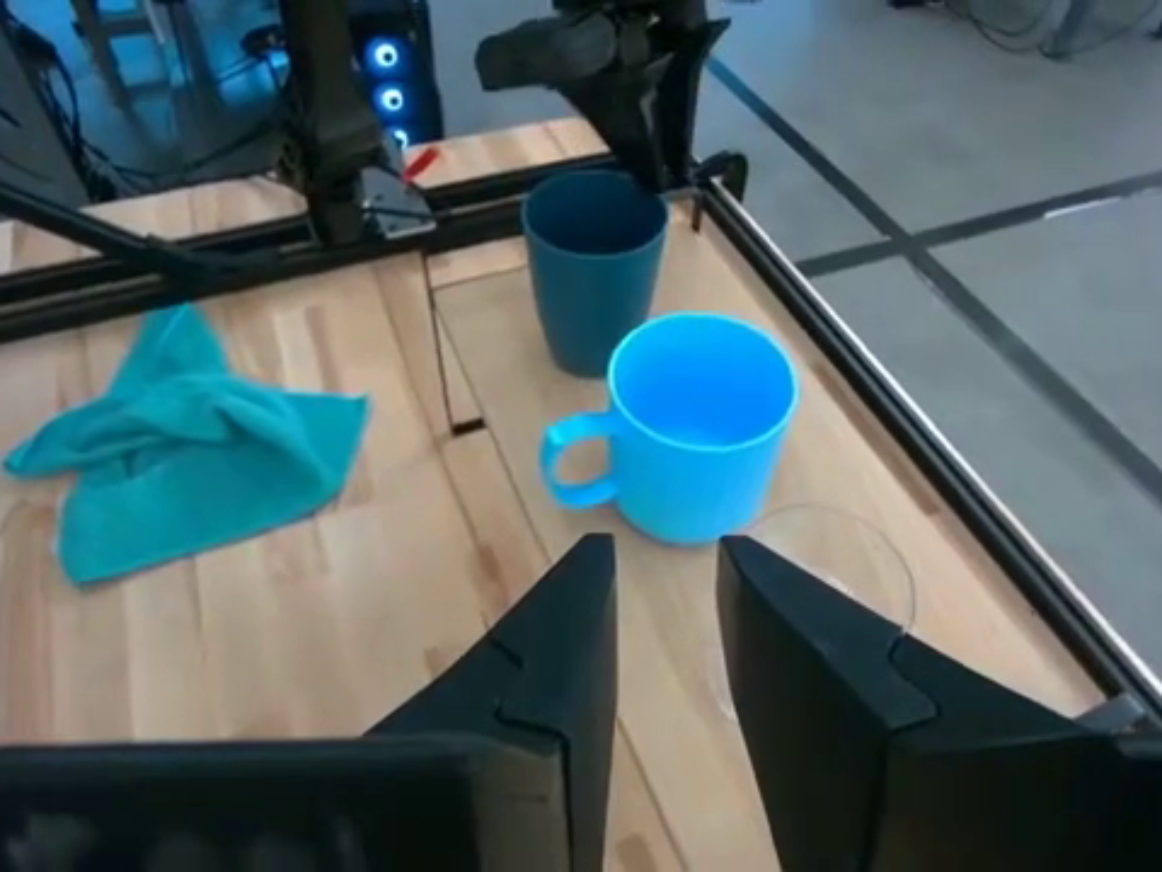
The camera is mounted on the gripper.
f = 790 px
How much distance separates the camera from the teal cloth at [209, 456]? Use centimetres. 60.7 centimetres
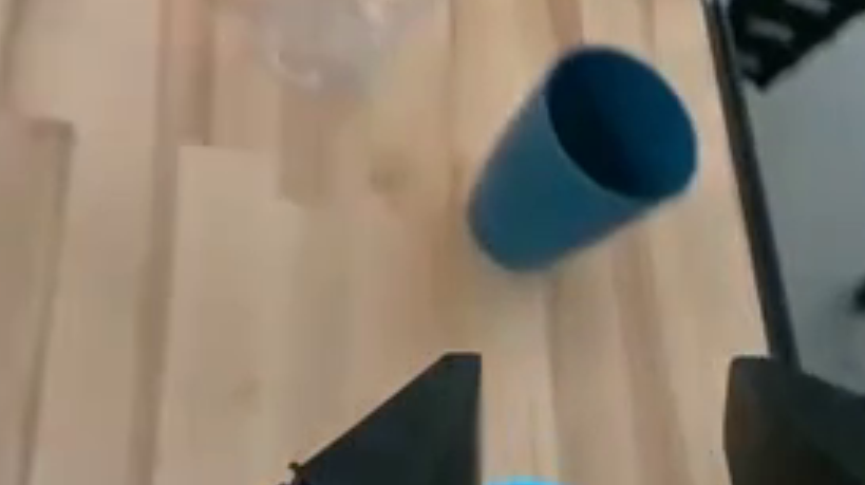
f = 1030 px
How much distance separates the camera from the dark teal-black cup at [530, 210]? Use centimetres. 46.2 centimetres
